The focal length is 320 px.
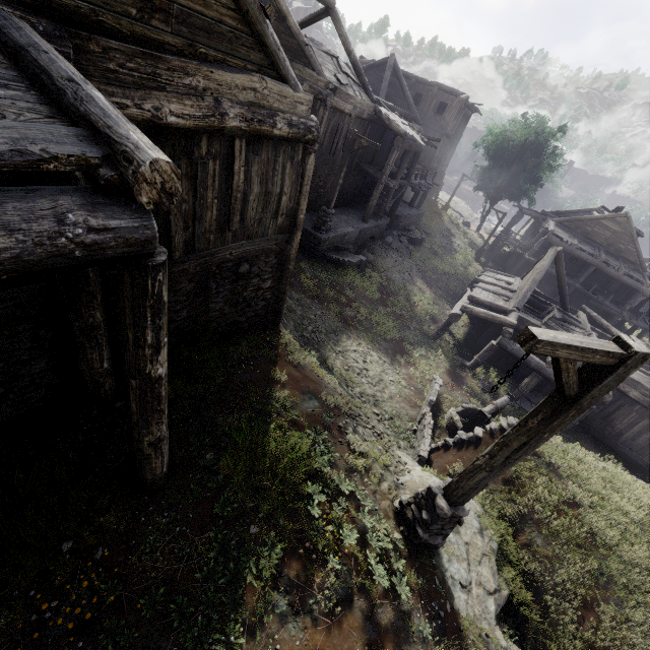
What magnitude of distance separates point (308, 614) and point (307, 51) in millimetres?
18616

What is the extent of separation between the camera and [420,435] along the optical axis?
10.5 meters

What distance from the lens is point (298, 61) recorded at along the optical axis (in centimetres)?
1455

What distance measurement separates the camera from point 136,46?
3.87m

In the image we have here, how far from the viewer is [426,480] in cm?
716

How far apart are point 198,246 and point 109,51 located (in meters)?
2.88

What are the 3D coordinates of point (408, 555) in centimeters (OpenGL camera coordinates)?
(147, -402, -568)

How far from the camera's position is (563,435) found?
48.5ft

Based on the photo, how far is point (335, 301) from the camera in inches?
599

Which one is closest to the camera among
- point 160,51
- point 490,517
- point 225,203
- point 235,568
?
point 160,51

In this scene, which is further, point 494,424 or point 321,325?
point 321,325

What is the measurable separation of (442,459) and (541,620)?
14.9ft

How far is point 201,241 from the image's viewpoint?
604 cm

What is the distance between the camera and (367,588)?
16.5ft

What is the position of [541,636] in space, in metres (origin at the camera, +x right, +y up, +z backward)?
(3.89, -5.58, -5.83)

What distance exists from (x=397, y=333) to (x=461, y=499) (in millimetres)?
10821

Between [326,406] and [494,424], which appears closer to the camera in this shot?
[326,406]

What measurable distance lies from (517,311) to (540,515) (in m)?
12.2

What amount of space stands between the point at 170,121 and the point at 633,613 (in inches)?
437

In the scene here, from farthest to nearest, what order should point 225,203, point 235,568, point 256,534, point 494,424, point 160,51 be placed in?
point 494,424 → point 225,203 → point 256,534 → point 235,568 → point 160,51

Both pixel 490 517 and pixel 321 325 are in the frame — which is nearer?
pixel 490 517

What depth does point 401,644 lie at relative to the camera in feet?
15.3

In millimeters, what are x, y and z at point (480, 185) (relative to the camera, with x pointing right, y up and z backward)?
(18363, 16449, -38281)
